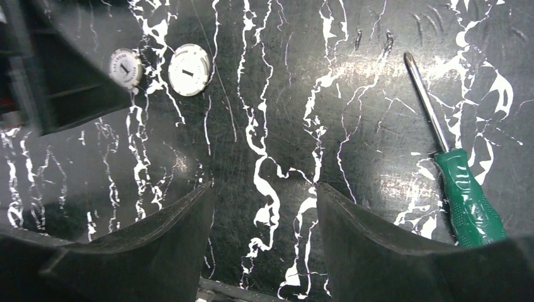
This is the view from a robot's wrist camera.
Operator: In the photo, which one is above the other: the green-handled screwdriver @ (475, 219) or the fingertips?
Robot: In the photo, the fingertips are above the green-handled screwdriver @ (475, 219).
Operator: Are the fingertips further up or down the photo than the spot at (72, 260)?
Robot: In the photo, the fingertips appear further up.
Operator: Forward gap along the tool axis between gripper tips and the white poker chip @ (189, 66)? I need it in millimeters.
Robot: The approach depth from the fingertips to the white poker chip @ (189, 66) is about 135mm.
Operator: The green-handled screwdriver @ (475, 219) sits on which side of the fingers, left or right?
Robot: Measured against the claw, the green-handled screwdriver @ (475, 219) lies right.
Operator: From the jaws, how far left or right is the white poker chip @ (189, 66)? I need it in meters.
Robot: The TCP must translate sideways to align with the white poker chip @ (189, 66), by 0.07m to the left.
